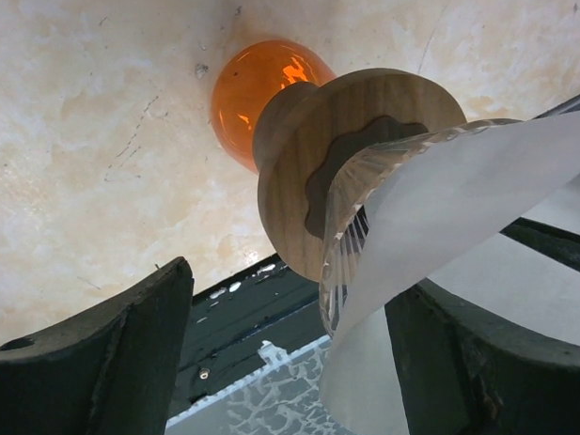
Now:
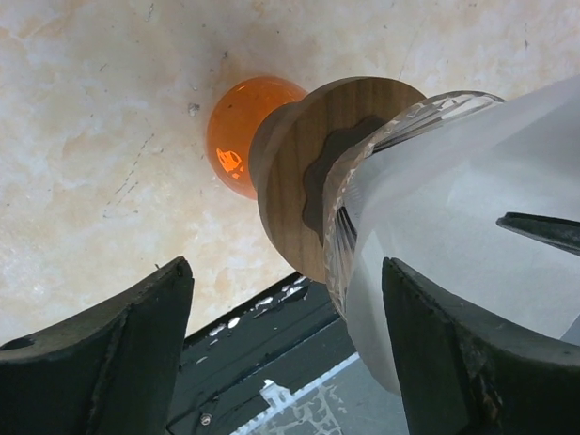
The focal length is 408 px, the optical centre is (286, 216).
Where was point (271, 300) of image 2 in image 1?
[273, 267]
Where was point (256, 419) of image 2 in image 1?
[252, 374]
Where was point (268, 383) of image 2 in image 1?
[266, 344]
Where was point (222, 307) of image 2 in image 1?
[224, 272]
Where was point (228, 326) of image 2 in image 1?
[229, 290]
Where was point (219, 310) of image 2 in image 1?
[221, 274]
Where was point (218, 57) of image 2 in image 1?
[230, 13]
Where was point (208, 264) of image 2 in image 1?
[211, 230]
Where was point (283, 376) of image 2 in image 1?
[281, 337]
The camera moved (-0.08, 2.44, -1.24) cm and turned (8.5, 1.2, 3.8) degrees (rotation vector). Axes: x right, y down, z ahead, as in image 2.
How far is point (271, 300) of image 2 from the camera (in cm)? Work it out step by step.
Match in image 1: (273, 267)
Lens distortion: small
Corrected for the turn = (273, 267) rotated by (-8.5, -1.2, -3.8) degrees = (269, 331)
Parallax in y = 331 - 300 = 31 px
Pixels from centre = 331 - 216 = 115 px
Depth = (focal length · move down - pixels from centre · move ahead) / parallax = (408 · 2.44 - 115 · (-1.24)) / 31 = (995.52 - (-142.6)) / 31 = 1138.12 / 31 = 36.7 cm
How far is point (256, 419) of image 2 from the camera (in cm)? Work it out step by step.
Match in image 1: (252, 374)
Lens distortion: small
Corrected for the turn = (252, 374) rotated by (-8.5, -1.2, -3.8) degrees = (254, 451)
Parallax in y = 451 - 419 = 32 px
Pixels from centre = 451 - 216 = 235 px
Depth = (focal length · move down - pixels from centre · move ahead) / parallax = (408 · 2.44 - 235 · (-1.24)) / 32 = (995.52 - (-291.4)) / 32 = 1286.92 / 32 = 40.2 cm
